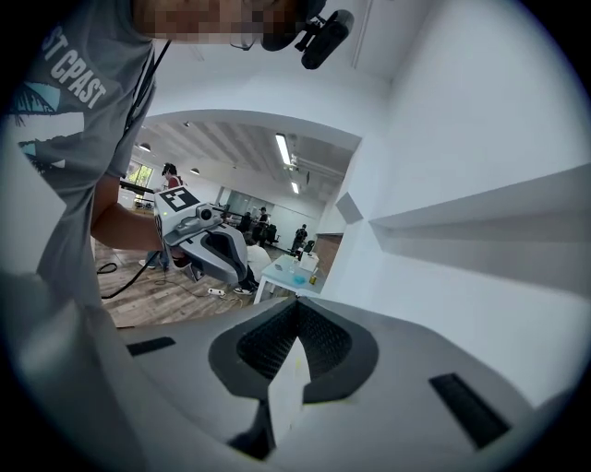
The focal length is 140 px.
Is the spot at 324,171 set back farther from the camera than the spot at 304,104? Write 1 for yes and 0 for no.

1

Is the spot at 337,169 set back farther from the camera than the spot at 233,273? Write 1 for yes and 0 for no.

1

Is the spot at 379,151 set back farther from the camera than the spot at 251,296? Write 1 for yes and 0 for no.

0

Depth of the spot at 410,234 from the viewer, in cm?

57.8 centimeters

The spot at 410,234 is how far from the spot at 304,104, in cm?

121.9 centimeters

